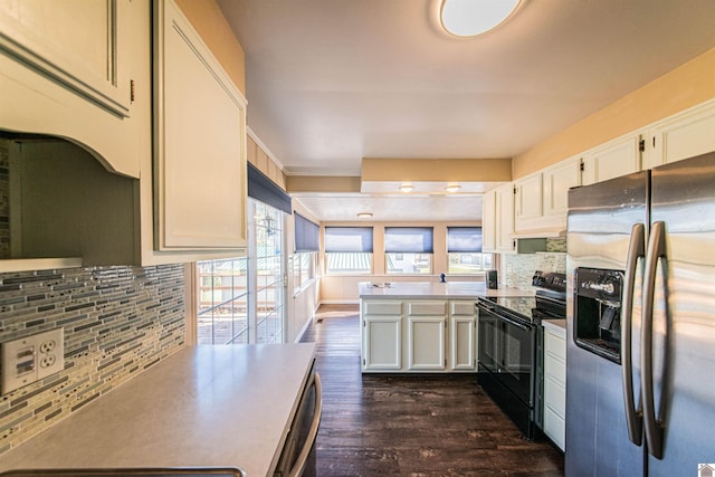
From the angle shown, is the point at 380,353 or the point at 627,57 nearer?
the point at 627,57

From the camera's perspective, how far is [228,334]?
2.06 m

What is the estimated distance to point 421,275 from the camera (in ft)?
22.4

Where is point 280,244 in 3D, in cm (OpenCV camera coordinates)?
(-96, 7, 353)

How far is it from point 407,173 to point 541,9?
75.7 inches

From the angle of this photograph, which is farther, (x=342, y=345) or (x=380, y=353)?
(x=342, y=345)

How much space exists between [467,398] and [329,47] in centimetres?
290

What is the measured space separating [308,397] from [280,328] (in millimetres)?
2437

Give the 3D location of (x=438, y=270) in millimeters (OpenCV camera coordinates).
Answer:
(1980, 792, 6863)

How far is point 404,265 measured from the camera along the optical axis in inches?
276

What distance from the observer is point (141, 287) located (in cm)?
113

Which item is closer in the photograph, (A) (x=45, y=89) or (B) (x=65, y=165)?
(A) (x=45, y=89)

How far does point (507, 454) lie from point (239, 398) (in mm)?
1923

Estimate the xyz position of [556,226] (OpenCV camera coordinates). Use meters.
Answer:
(1.60, -0.10, 2.25)

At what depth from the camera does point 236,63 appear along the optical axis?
4.06 feet

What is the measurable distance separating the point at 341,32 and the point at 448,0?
449 mm

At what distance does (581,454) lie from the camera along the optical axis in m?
1.33

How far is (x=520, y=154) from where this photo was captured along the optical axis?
2861 mm

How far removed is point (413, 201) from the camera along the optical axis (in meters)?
4.45

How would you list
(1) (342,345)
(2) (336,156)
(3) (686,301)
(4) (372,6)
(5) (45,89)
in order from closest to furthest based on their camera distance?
(5) (45,89) → (3) (686,301) → (4) (372,6) → (2) (336,156) → (1) (342,345)

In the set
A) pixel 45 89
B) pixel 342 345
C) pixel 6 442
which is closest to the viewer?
pixel 45 89

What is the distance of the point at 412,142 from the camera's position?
250cm

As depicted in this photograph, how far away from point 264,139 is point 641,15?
91.6 inches
